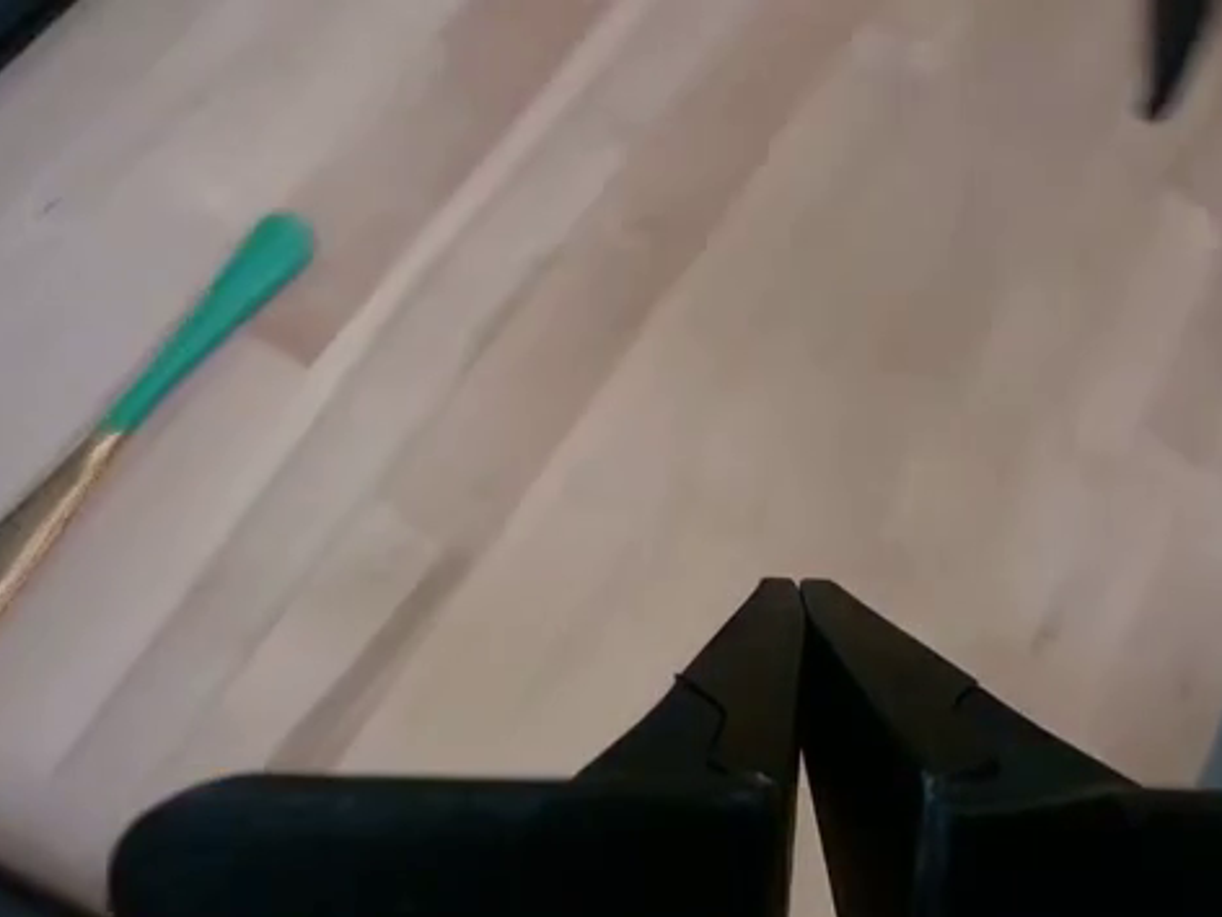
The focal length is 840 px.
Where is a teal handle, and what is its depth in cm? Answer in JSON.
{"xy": [275, 255], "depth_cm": 31.6}
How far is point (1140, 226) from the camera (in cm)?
44.7
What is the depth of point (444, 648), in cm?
32.3
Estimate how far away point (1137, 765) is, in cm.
40.8
